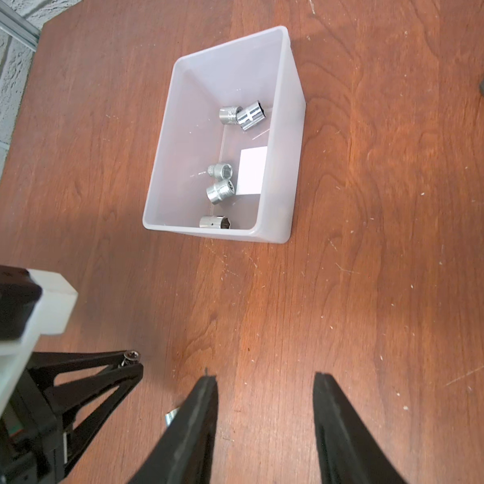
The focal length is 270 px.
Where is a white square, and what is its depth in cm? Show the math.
Pixel: (254, 155)
Edge pixels: (247, 194), (254, 148)
Size in pixels = √((254 - 247)² + (194 - 148)²) = 47 px
True size ≈ 4.5 cm
Depth = focal length × true size / size in pixels = 270 × 4.5 / 47 = 25.9 cm
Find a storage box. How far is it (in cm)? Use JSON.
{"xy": [244, 71], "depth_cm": 24.0}
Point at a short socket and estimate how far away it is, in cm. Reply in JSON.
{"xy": [220, 190], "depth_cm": 26.7}
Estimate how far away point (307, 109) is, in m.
0.256
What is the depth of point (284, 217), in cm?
21.7
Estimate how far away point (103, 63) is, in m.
0.463
